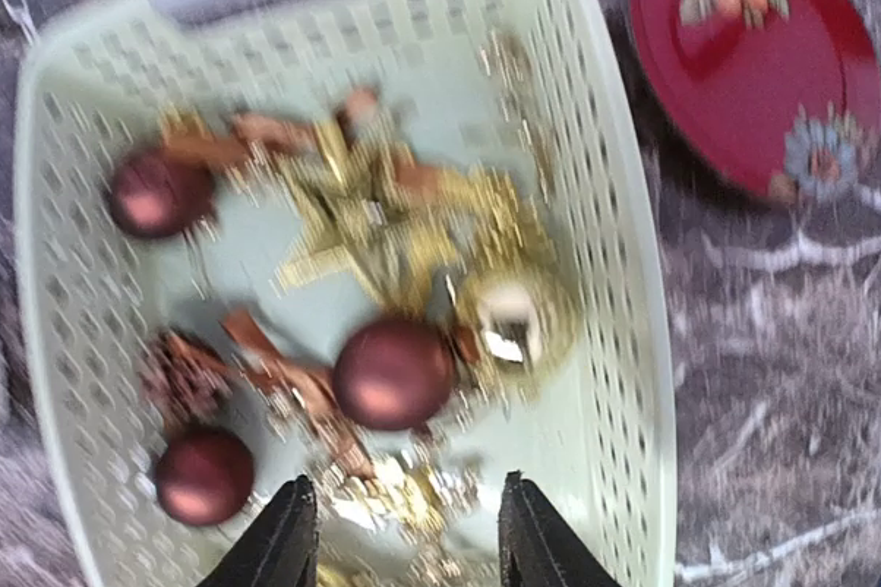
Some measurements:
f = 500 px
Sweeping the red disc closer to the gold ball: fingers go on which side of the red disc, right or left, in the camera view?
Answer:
Right
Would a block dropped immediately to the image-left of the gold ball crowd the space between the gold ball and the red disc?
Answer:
No
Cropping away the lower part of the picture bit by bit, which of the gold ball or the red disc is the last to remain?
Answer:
The red disc
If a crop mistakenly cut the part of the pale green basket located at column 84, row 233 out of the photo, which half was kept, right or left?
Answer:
Right
